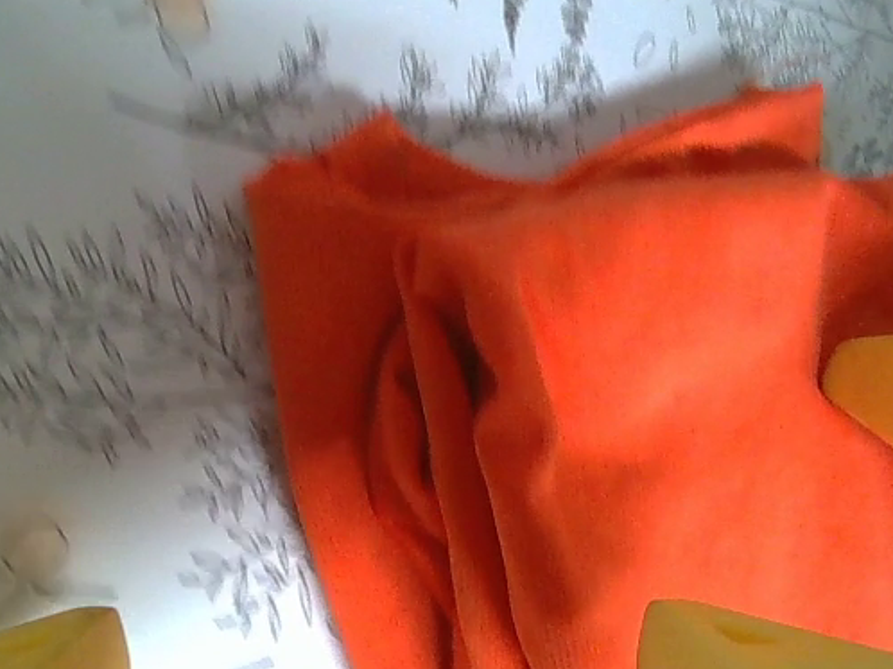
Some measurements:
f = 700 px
The lateral correction needed for the orange cloth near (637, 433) is to the right.
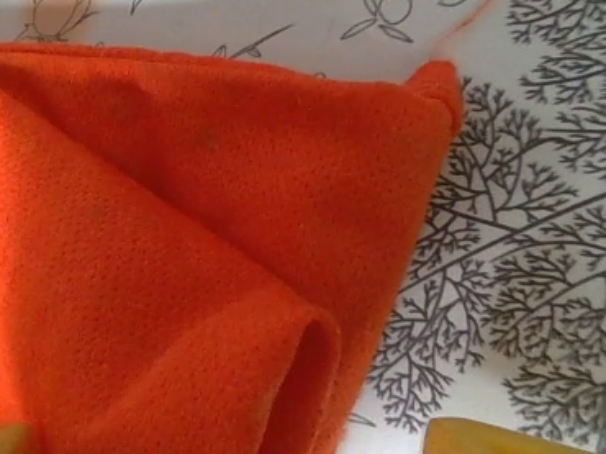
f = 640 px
The lateral correction needed for the orange cloth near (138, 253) is to the left.
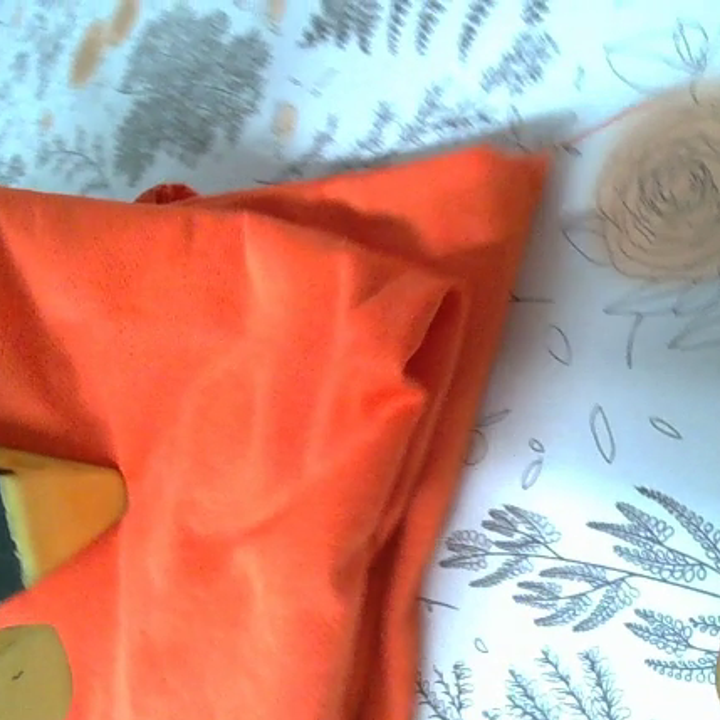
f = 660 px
The lateral correction needed for the orange cloth near (274, 351) is to the left.
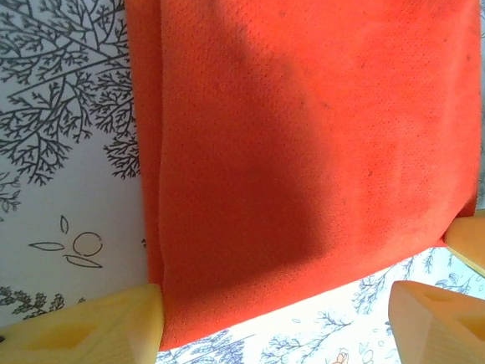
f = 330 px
The lateral correction needed for the orange cloth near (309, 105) is to the right.
